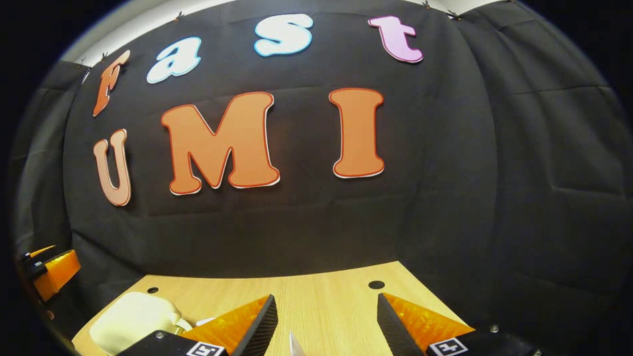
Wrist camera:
Q1. how far the table seen at (333, 305) from the spot at (415, 159)
A1. 57.6 centimetres

Q2. how far the spot at (232, 222) from the spot at (190, 121)
A2. 39.0 centimetres

Q3. how far the spot at (237, 66) from the spot at (376, 131)
A3. 48.9 centimetres

Q4. how far the spot at (325, 258) from the spot at (386, 288)
A4. 24.0 centimetres

Q5. From where the camera sits, does the table seen at (333, 305) lie nearer than the spot at (325, 258)?
A5. yes

Q6. Along the viewing direction, how far away is the spot at (376, 131)?
A6. 62.9 centimetres

